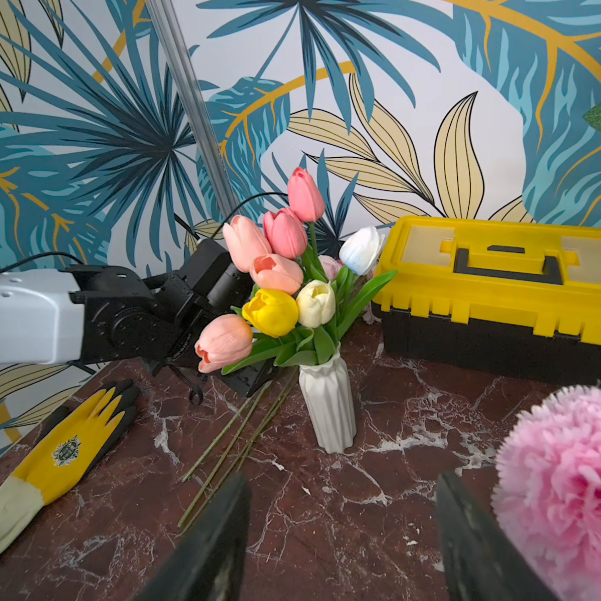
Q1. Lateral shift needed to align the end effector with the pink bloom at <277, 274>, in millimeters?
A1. Left 54 mm

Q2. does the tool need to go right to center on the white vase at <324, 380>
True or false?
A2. False

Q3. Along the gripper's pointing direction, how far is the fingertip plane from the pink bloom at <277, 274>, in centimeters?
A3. About 18.9 cm

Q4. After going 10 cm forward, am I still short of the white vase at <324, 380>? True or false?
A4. True

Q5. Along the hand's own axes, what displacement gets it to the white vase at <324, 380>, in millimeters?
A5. Left 22 mm, down 165 mm, forward 242 mm

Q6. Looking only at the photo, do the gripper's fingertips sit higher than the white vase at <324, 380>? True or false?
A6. False

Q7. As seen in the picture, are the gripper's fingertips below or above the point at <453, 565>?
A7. Above

